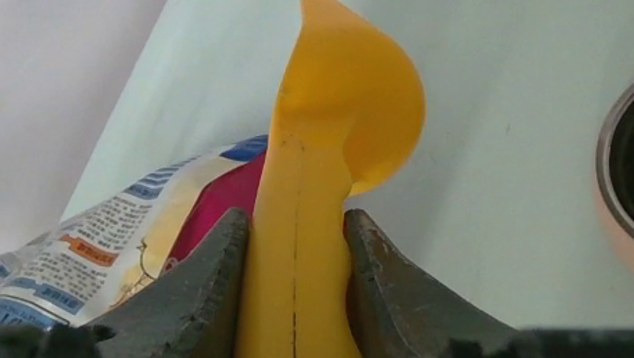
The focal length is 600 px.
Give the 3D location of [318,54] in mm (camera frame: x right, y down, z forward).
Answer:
(0, -37, 174)

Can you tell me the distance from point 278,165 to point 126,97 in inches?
31.77

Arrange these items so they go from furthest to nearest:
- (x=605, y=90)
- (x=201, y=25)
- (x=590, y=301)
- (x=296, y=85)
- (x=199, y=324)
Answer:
(x=201, y=25) > (x=605, y=90) > (x=590, y=301) > (x=296, y=85) > (x=199, y=324)

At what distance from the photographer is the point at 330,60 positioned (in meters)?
0.17

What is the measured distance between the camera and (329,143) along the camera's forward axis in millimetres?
154

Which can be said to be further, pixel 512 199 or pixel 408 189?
pixel 408 189

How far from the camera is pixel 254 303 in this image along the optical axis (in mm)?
112

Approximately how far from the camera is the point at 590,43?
0.45 m

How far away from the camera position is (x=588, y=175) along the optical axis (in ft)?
1.39

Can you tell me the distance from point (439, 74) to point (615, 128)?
0.19m

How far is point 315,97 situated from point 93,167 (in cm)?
79.4

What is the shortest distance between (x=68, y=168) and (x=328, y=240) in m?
0.91

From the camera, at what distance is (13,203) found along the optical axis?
90.0 centimetres

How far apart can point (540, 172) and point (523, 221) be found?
3.9 centimetres

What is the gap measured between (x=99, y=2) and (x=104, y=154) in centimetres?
23.6

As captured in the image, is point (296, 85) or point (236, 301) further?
point (296, 85)

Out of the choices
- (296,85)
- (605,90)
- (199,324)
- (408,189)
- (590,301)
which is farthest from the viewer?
(408,189)

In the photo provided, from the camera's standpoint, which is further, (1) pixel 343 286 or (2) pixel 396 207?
(2) pixel 396 207

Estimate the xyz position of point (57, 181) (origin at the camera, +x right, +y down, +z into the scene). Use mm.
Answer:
(-412, 3, 935)

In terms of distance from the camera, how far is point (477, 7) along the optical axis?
53.0cm

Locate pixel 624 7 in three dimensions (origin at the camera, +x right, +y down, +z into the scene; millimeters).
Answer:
(230, -128, 444)

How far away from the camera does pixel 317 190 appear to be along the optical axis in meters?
0.14

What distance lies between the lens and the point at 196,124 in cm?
75.3
